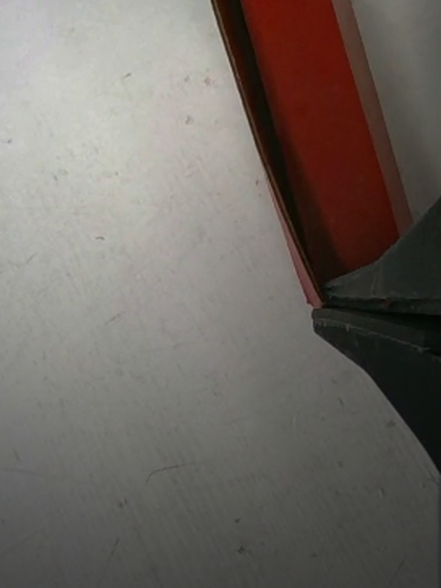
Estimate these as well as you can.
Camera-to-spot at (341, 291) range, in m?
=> 0.126 m
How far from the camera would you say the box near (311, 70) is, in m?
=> 0.154 m
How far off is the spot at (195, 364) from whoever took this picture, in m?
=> 0.260 m
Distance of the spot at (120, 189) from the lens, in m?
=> 0.275 m
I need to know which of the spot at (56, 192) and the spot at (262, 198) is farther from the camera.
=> the spot at (56, 192)
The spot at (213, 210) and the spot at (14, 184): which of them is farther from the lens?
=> the spot at (14, 184)
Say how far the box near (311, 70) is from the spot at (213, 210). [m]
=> 0.108 m
